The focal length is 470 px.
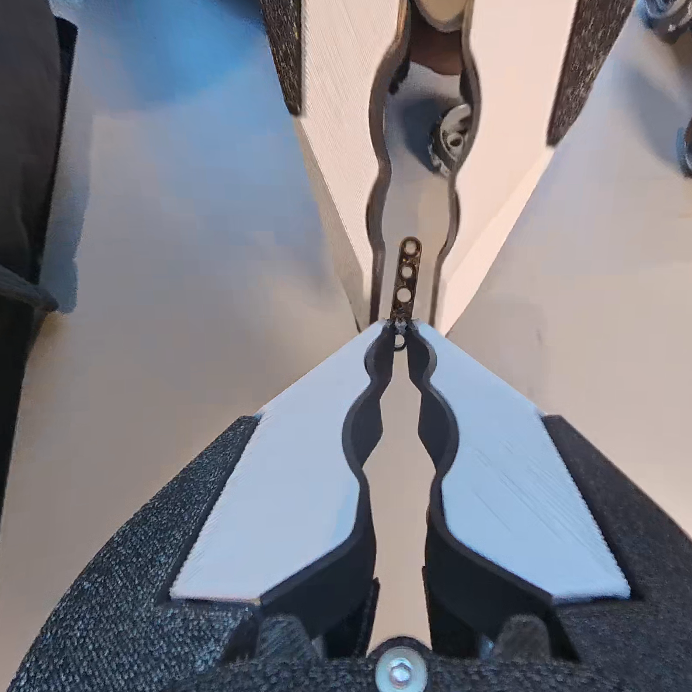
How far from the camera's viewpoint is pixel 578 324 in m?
0.196

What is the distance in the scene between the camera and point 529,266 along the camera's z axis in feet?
0.668

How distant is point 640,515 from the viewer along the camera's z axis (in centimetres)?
6.7

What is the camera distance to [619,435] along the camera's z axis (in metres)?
0.183

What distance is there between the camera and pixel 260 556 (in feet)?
0.226

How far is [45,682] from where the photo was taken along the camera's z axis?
0.058 metres

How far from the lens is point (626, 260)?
199 mm

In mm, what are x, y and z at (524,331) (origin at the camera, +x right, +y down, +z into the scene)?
(80, -6, 198)

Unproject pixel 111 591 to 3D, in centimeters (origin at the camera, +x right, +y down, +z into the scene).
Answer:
(-3.1, 3.4, 6.7)

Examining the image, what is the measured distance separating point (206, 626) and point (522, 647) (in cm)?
4.0

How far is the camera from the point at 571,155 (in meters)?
0.213

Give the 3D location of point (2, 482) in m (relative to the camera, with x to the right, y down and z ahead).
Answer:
(-0.144, 0.060, 0.222)

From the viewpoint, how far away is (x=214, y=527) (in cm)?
7.4
